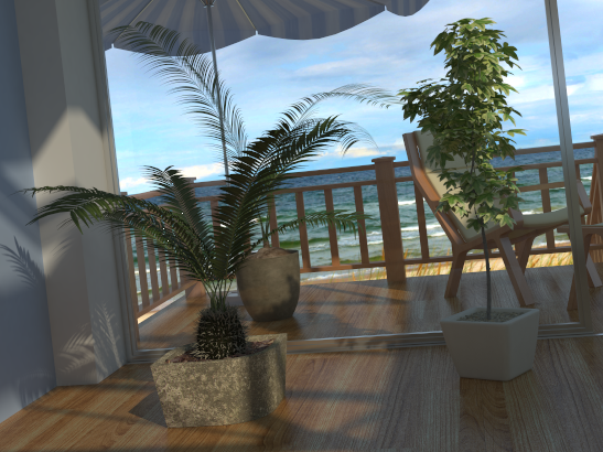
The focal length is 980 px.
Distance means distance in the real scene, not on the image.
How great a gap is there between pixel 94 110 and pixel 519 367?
2.29 metres

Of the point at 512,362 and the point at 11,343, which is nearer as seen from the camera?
the point at 512,362

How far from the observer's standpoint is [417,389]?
3853mm

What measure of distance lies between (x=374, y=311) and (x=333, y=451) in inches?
59.2

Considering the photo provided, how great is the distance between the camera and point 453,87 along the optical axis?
3.77 meters

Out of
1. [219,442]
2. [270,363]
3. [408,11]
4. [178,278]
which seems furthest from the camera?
[178,278]

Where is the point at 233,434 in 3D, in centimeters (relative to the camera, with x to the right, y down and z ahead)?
(-24, 73, 349)

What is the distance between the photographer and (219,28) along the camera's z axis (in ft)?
15.2

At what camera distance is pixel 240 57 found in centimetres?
464

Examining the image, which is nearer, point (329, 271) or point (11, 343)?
point (11, 343)

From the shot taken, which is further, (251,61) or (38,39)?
(251,61)

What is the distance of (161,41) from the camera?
4.69 meters

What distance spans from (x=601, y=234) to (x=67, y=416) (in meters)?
2.65

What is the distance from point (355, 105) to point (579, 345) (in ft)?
4.73

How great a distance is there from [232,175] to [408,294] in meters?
1.52

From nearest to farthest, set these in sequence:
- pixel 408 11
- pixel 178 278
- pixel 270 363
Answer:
pixel 270 363
pixel 408 11
pixel 178 278

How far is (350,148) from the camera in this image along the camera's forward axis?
4.60 meters

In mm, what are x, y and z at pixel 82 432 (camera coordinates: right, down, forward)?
(-826, 775, 3702)

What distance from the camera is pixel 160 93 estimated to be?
472 centimetres

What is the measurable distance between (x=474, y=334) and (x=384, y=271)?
852 mm

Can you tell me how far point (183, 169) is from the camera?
15.5 ft

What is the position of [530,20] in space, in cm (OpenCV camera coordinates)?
(103, -93, 441)

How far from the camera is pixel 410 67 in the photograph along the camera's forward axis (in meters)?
4.52
